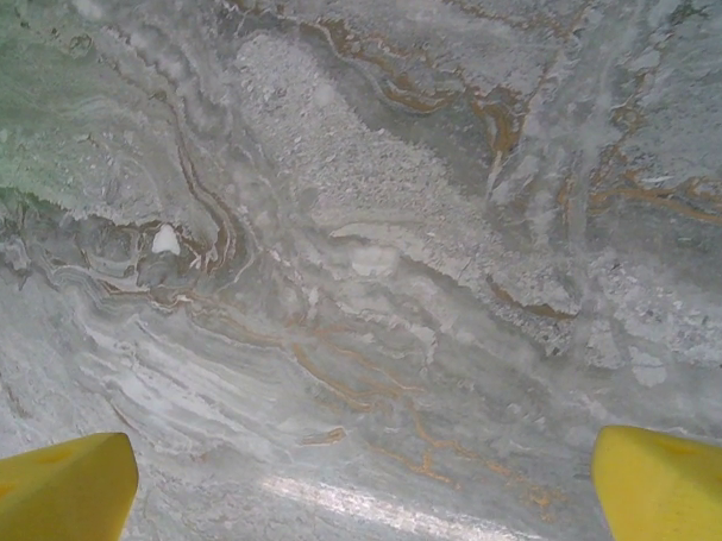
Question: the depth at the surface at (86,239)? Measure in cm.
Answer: 30.2cm.

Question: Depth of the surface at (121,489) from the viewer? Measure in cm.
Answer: 8.9cm.

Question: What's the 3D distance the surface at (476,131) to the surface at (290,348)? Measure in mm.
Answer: 141mm.

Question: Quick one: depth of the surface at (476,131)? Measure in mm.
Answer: 215mm.

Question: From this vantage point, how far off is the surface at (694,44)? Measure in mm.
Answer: 185mm.

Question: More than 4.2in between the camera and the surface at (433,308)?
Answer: Yes.

